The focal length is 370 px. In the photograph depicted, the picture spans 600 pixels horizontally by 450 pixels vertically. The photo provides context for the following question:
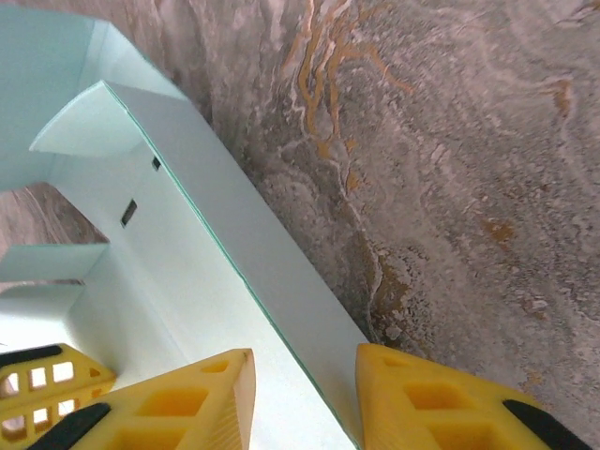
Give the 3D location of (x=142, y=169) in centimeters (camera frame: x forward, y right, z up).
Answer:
(16.9, -7.3, 2.6)

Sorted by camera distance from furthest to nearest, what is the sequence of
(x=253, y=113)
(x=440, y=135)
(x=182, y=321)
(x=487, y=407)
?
1. (x=182, y=321)
2. (x=253, y=113)
3. (x=440, y=135)
4. (x=487, y=407)

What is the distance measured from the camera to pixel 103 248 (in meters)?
0.20

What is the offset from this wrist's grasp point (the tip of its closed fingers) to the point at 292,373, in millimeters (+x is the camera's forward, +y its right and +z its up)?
(58, -4, -26)

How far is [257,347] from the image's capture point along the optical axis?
0.518 feet

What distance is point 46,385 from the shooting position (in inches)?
7.17

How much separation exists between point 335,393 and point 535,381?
0.214ft

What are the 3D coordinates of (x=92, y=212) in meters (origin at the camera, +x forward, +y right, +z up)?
(0.196, -0.113, 0.007)

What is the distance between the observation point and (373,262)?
129 millimetres

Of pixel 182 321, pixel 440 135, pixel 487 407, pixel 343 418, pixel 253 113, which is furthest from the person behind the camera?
pixel 182 321

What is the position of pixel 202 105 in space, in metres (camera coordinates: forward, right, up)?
(0.152, -0.041, 0.050)

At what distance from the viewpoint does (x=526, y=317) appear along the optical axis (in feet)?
0.36

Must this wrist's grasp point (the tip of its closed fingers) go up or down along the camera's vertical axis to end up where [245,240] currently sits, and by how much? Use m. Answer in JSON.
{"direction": "up", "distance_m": 0.031}

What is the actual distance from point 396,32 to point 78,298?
0.22 meters

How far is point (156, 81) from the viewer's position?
0.15m

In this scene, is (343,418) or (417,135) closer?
(343,418)

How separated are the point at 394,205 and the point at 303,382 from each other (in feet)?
0.27

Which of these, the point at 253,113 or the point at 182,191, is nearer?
the point at 182,191

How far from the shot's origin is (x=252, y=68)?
0.14 m

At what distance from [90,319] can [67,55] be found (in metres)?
0.15

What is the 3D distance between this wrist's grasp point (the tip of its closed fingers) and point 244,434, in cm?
2.2

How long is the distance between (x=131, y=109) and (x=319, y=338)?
3.41 inches

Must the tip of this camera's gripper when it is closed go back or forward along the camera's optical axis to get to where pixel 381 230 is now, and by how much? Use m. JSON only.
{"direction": "forward", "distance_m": 0.032}

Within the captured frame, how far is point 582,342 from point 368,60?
105mm

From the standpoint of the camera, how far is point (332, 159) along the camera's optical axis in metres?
0.13

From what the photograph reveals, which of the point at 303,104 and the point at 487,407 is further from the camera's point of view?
the point at 303,104

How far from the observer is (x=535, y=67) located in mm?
97
